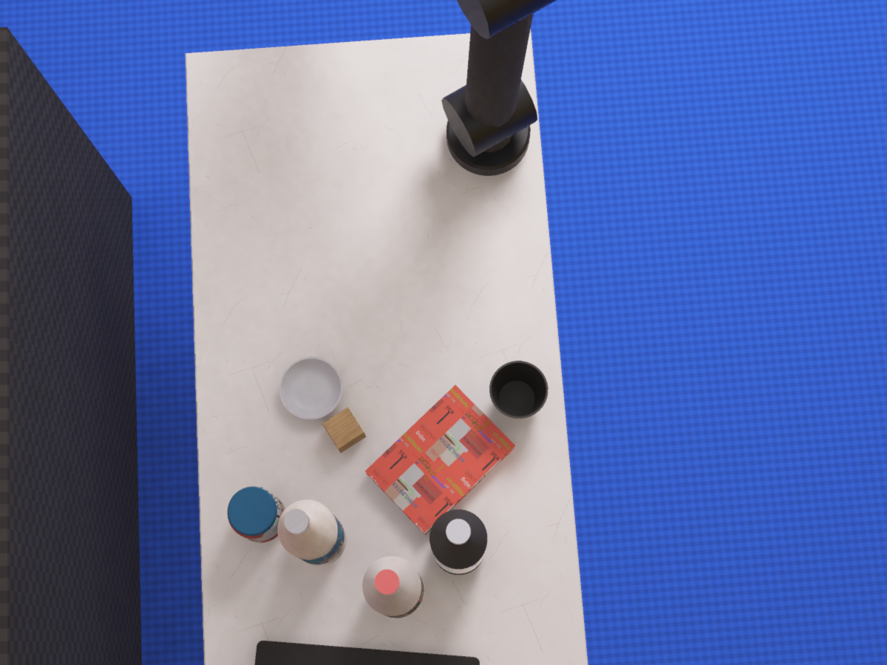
Of the bottle at (458, 541) and the block at (344, 430), the camera is closer to the bottle.
The camera is separated from the book at (440, 459) by two hundred centimetres.
Of the spot at (475, 0) and the spot at (694, 421), the camera is closer to the spot at (475, 0).
Of the spot at (833, 279) and the cup at (518, 389), the more remote from the camera is the spot at (833, 279).
The distance from the camera to the spot at (539, 387) is two hundred one centimetres.
In the real scene, the block at (344, 430) and the spot at (694, 421) are separated by ninety-seven centimetres, point to point.
The spot at (509, 444) is at a depth of two hundred one centimetres.
